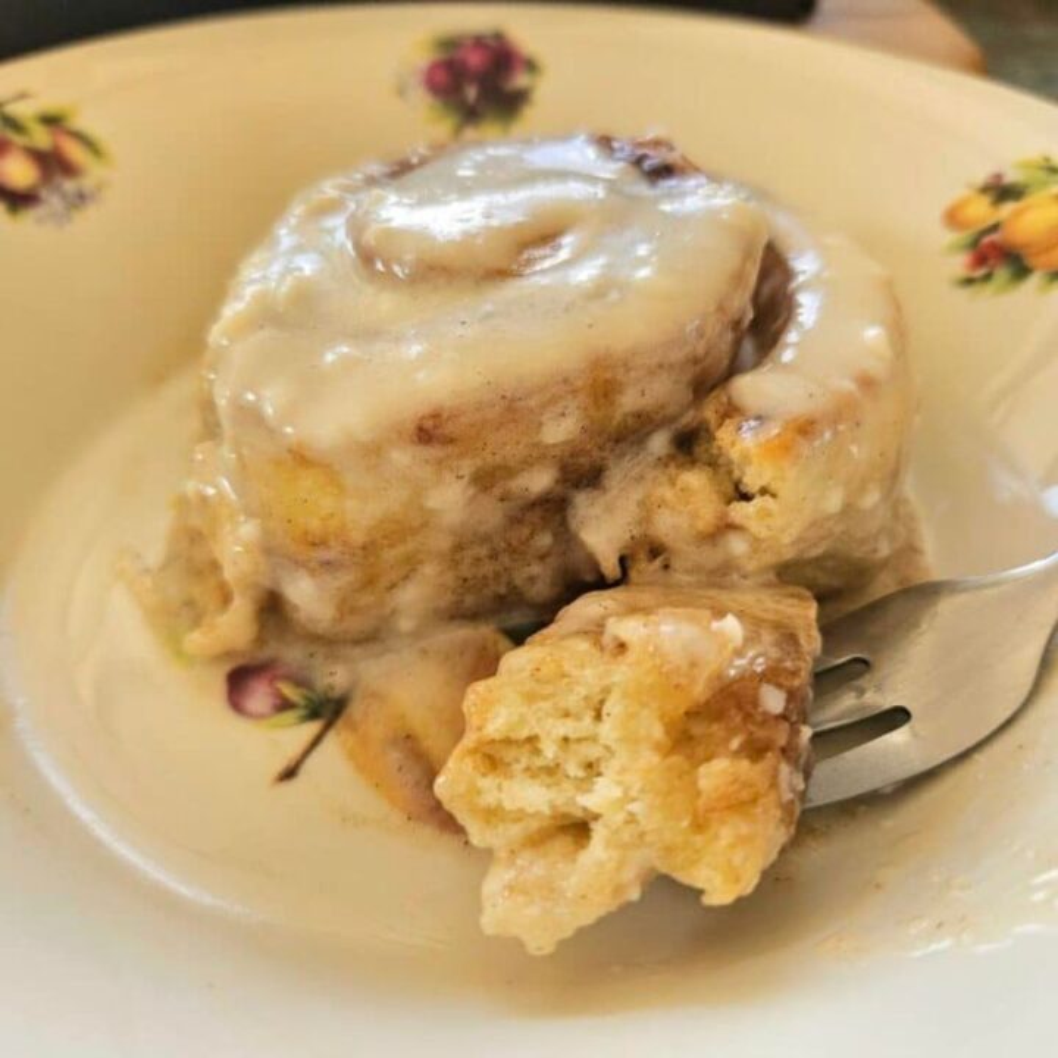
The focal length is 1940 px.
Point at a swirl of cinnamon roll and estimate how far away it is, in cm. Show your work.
Pixel: (538, 394)
Edge pixels: (203, 441), (902, 347)
Span in the image = √((902 − 203)² + (441 − 347)²) = 705 px
True span ≈ 7.7 cm
Depth = focal length × true span / span in the image = 1940 × 7.7 / 705 = 21.2 cm
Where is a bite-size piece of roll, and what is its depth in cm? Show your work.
Pixel: (635, 754)
Edge pixels: (482, 886), (814, 613)
Span in the image = √((814 − 482)² + (886 − 613)²) = 430 px
True span ≈ 4.1 cm
Depth = focal length × true span / span in the image = 1940 × 4.1 / 430 = 18.5 cm
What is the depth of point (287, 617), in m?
0.223
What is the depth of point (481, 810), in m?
0.189
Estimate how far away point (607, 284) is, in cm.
21.0
